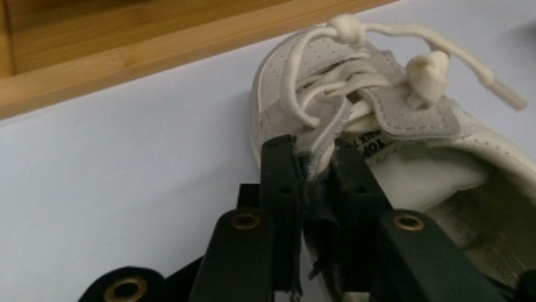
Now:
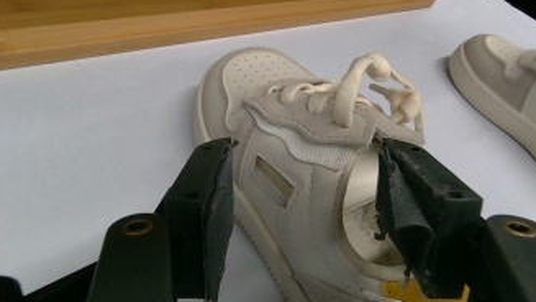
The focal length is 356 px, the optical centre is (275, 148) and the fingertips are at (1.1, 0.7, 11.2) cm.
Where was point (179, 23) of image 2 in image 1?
[277, 16]
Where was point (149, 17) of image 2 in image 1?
[250, 13]
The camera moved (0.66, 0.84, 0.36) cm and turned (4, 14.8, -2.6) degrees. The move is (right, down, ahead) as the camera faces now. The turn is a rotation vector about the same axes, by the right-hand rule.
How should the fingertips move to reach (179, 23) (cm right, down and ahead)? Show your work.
In image 1: (277, 16)
Lens distortion: small
Corrected for the turn = (277, 16) rotated by (-4, -14.8, 2.6) degrees = (190, 38)
Disparity in y = 38 − 23 = 15 px
Pixels from centre = 38 − 148 = -110 px
Depth = (focal length × move down − pixels from centre × move ahead) / disparity = (356 × 0.84 − (-110) × 0.36) / 15 = (299.04 − (-39.6)) / 15 = 338.64 / 15 = 22.6 cm
Right of the camera = (x − centre x) × depth / focal length = (179 − 275) × 22.6 / 356 = -6.1 cm
Down from the camera = (y − centre y) × depth / focal length = (23 − 148) × 22.6 / 356 = -7.9 cm
From the fingertips = (right, down, depth) − fingertips = (-6.1, -7.9, 22.6) − (1.1, 0.7, 11.2) = (-7.2, -8.6, 11.4) cm
Would the fingertips close on that exact spot? no
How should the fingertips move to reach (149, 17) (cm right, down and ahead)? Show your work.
In image 1: (250, 13)
Lens distortion: small
Corrected for the turn = (250, 13) rotated by (-4, -14.8, 2.6) degrees = (161, 32)
Disparity in y = 32 − 17 = 15 px
Pixels from centre = 32 − 148 = -116 px
Depth = (focal length × move down − pixels from centre × move ahead) / disparity = (356 × 0.84 − (-116) × 0.36) / 15 = (299.04 − (-41.76)) / 15 = 340.8 / 15 = 22.7 cm
Right of the camera = (x − centre x) × depth / focal length = (149 − 275) × 22.7 / 356 = -8.0 cm
Down from the camera = (y − centre y) × depth / focal length = (17 − 148) × 22.7 / 356 = -8.4 cm
From the fingertips = (right, down, depth) − fingertips = (-8.0, -8.4, 22.7) − (1.1, 0.7, 11.2) = (-9.1, -9.1, 11.5) cm
Would the fingertips close on that exact spot? no
